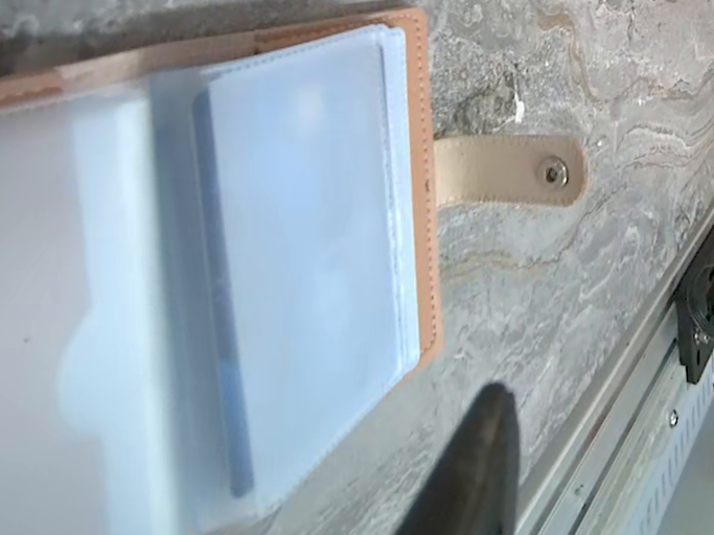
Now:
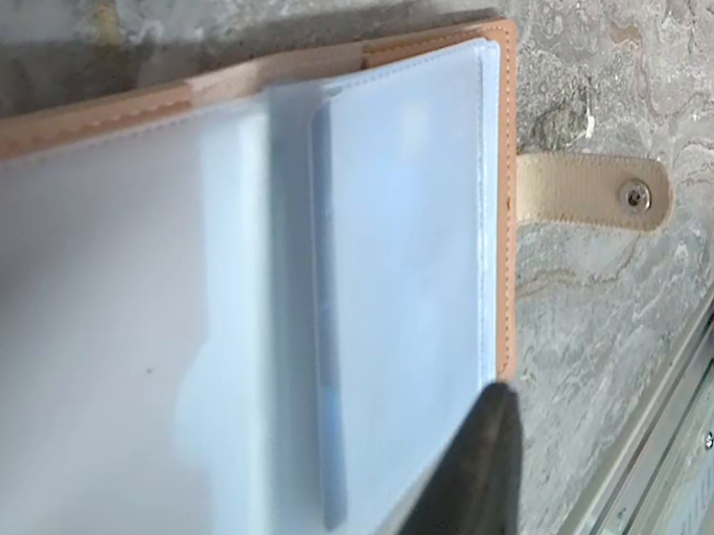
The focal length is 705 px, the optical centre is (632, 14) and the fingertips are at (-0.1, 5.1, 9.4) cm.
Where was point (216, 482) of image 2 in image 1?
[109, 449]
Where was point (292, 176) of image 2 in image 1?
[177, 158]
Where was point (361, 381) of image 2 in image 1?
[263, 355]
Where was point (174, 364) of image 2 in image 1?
[54, 333]
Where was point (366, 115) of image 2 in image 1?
[252, 98]
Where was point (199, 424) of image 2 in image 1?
[86, 393]
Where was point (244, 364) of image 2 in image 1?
[135, 338]
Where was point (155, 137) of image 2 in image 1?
[20, 120]
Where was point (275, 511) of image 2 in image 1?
[179, 480]
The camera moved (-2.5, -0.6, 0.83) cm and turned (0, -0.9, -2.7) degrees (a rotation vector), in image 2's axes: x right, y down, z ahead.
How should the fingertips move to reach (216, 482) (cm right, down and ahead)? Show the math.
In image 1: (109, 449)
Lens distortion: small
With the camera's turn undone = (109, 449) rotated by (0, 0.9, 2.7) degrees = (106, 419)
Shift in x = 106 - 216 = -110 px
Pixels from centre = 106 - 632 = -526 px
Depth = (focal length * move right - pixels from centre * move ahead) / shift = (705 * (-2.5) - (-526) * 0.83) / (-110) = (-1762.5 - (-436.58)) / (-110) = -1325.92 / (-110) = 12.1 cm
Right of the camera ≈ -7.2 cm
Down from the camera ≈ 7.6 cm
Offset = (right, down, depth) - fingertips = (-7.2, 7.6, 12.1) - (-0.1, 5.1, 9.4) = (-7.1, 2.5, 2.7) cm
Would closing now pinch that exact spot? no
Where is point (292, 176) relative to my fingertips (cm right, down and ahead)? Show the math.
In image 1: (177, 158)
Lens distortion: small
With the camera's turn undone = (177, 158) rotated by (0, 0.9, 2.7) degrees = (186, 135)
Shift in x = 186 - 292 = -106 px
Pixels from centre = 186 - 632 = -446 px
Depth = (focal length * move right - pixels from centre * move ahead) / shift = (705 * (-2.5) - (-446) * 0.83) / (-106) = (-1762.5 - (-370.18)) / (-106) = -1392.32 / (-106) = 13.1 cm
Right of the camera ≈ -6.3 cm
Down from the camera ≈ 2.8 cm
Offset = (right, down, depth) - fingertips = (-6.3, 2.8, 13.1) - (-0.1, 5.1, 9.4) = (-6.2, -2.3, 3.7) cm
Would closing now pinch that exact spot? no
